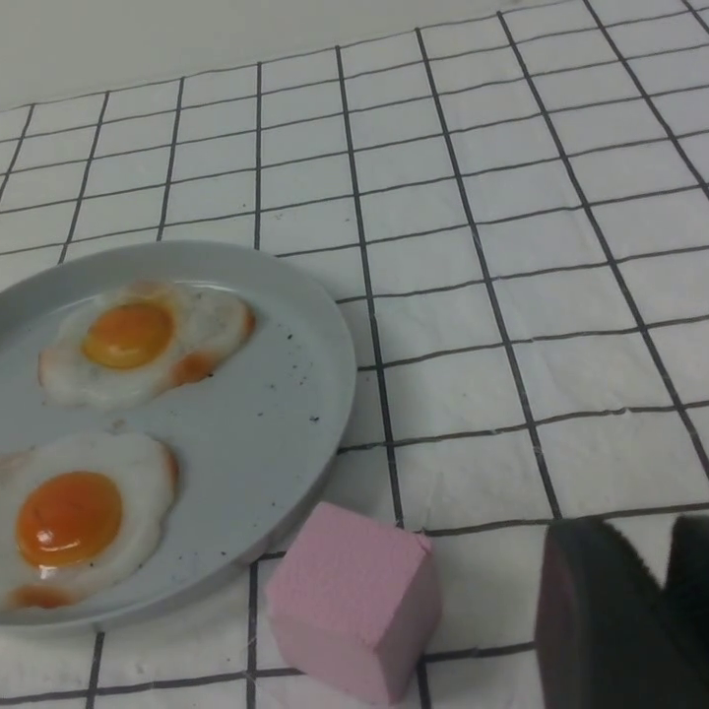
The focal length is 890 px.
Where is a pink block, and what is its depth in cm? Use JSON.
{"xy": [353, 602], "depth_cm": 22.9}
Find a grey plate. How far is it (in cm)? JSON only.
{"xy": [261, 434], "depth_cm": 32.2}
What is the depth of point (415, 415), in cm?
31.5
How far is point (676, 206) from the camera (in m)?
0.366
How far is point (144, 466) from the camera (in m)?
0.315
